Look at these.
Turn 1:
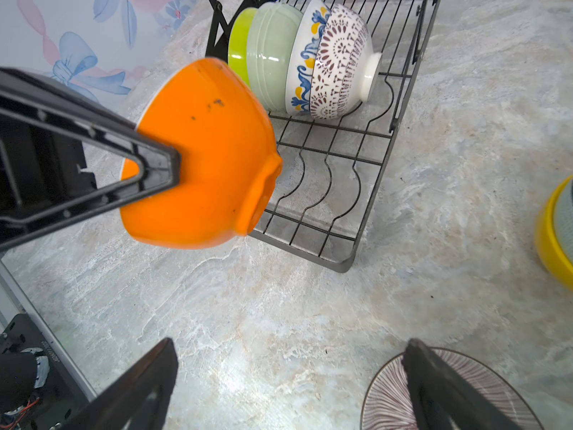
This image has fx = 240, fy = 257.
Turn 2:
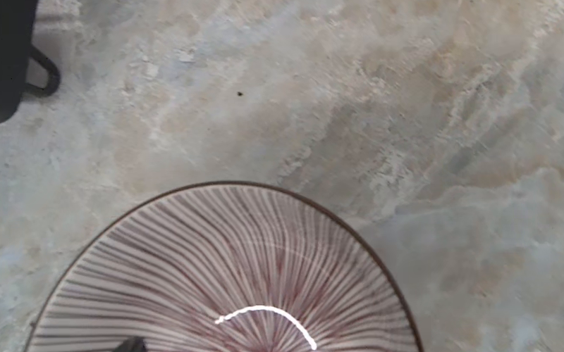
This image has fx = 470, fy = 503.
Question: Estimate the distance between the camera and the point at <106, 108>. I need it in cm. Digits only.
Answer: 22.8

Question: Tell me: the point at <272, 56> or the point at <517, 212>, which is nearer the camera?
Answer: point at <517, 212>

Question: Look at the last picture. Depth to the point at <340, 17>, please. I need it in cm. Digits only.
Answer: 20.6

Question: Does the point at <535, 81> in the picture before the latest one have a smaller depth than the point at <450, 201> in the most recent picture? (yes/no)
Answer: no

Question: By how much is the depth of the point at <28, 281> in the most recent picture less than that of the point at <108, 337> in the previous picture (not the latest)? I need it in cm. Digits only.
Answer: 10.2

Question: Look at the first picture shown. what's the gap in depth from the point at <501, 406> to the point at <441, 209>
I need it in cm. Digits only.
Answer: 9.8

